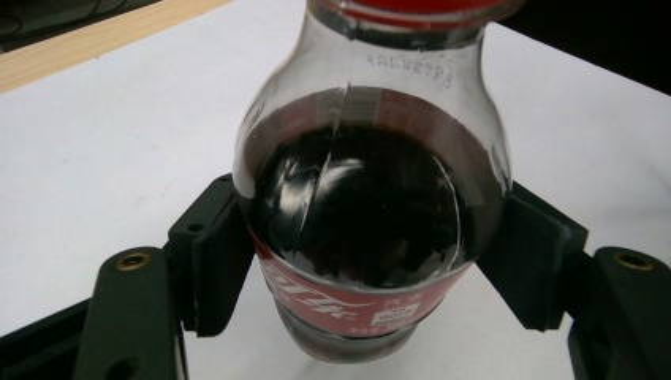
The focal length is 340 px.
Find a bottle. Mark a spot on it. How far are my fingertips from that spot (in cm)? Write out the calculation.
Where the fingertips would meet: pixel (366, 196), depth ≈ 11.2 cm
Bottle: pixel (374, 182), depth ≈ 6.9 cm
Ahead = object depth − fingertip depth = 6.9 − 11.2 = -4.3 cm
Right of the fingertips ≈ -0.2 cm
Down from the fingertips ≈ -0.3 cm
Straight-line distance = √(ahead² + right² + down²) = √((-4.3)² + (-0.2)² + (-0.3)²) = 4.3 cm
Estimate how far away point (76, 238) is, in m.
0.223
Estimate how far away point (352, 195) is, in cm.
7.0
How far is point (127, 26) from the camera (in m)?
0.391
